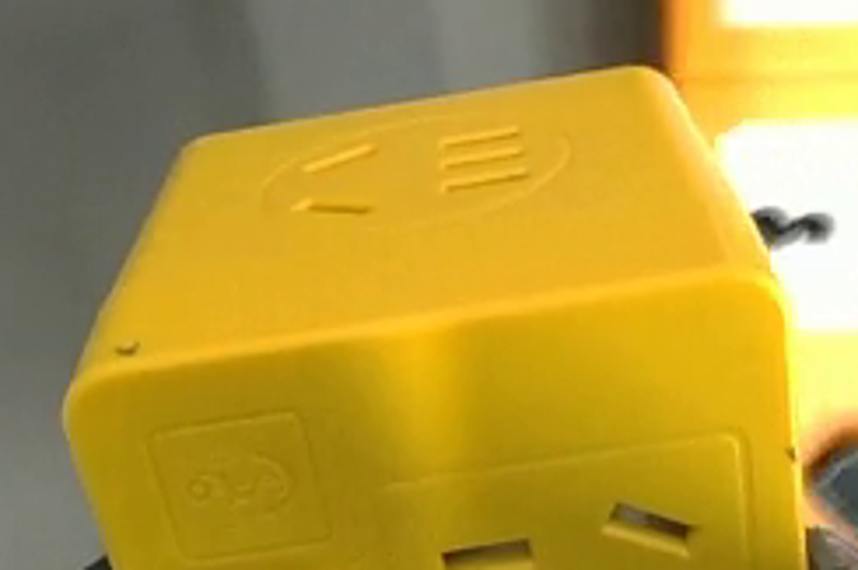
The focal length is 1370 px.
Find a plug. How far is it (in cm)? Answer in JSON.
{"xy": [429, 403], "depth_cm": 10.5}
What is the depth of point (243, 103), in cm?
19.8
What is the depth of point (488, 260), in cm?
11.0
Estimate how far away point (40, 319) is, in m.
0.190
